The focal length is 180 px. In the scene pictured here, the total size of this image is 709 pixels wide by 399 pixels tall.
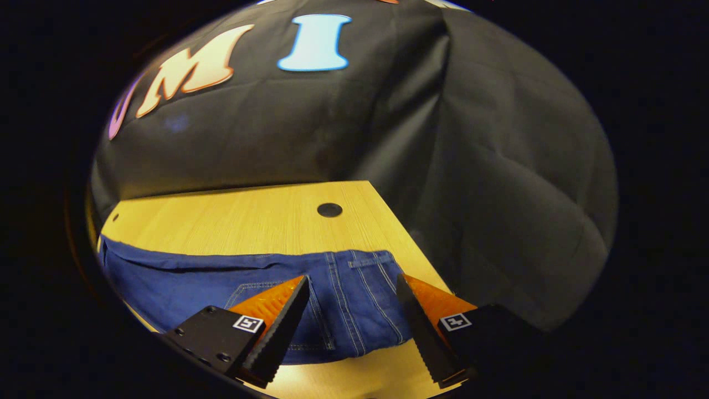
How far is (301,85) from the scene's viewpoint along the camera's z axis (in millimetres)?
273

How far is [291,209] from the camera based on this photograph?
0.387m

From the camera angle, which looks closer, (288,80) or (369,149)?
(288,80)

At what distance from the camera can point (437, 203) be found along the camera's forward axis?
0.626m

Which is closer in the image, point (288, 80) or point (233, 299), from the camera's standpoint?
point (233, 299)

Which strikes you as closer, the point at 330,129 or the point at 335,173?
the point at 330,129

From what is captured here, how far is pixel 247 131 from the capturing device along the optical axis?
30.1cm

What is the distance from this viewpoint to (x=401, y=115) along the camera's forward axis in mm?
449

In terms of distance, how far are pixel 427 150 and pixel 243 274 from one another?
2.088ft

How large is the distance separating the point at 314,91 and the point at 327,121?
0.095 metres

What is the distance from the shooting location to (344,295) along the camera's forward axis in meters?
0.206

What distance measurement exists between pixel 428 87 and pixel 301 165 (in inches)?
18.60

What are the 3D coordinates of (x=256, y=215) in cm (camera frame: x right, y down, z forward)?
(-21.9, 3.1, 34.6)

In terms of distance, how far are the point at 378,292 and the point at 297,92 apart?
17.12 inches

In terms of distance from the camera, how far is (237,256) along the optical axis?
234mm

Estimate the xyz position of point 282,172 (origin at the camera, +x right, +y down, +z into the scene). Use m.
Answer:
(-0.186, -0.092, 0.417)

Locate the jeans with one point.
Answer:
[194, 277]

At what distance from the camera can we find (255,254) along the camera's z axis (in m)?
0.249
